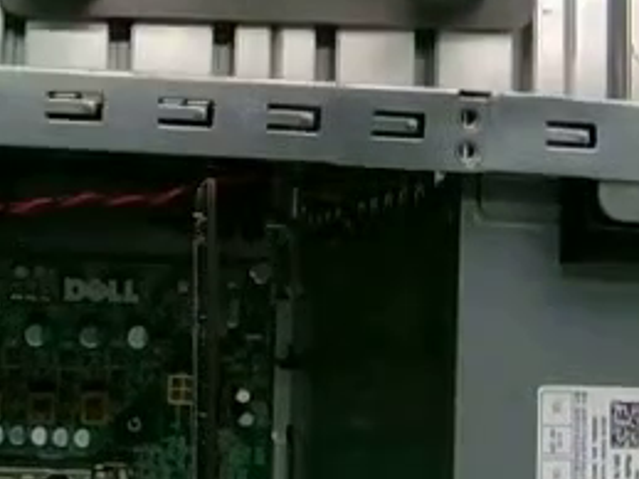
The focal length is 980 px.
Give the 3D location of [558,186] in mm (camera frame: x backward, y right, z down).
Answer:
(-228, 52, -12)

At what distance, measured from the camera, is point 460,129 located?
21.0 centimetres

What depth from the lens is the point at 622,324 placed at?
233 mm

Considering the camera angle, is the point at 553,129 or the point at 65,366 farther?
the point at 65,366

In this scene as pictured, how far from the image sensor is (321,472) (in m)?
0.325

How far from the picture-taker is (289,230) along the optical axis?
360mm

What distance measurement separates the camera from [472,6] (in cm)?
39.2

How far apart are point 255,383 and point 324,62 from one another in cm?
12.7

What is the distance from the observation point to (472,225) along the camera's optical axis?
0.737ft

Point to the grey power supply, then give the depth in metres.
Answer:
[593,359], 0.231 metres

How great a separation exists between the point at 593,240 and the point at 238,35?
18.8 centimetres

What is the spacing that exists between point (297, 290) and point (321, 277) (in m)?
0.030

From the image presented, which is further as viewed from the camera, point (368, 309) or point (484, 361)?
point (368, 309)

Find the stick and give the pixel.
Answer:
[203, 359]

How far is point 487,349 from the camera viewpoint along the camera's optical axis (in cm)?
22.5

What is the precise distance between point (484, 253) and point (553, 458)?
0.047 metres

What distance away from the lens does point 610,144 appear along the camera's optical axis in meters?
0.219

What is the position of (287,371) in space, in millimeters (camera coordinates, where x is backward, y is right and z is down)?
(-367, -13, 49)

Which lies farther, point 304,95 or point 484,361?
point 484,361
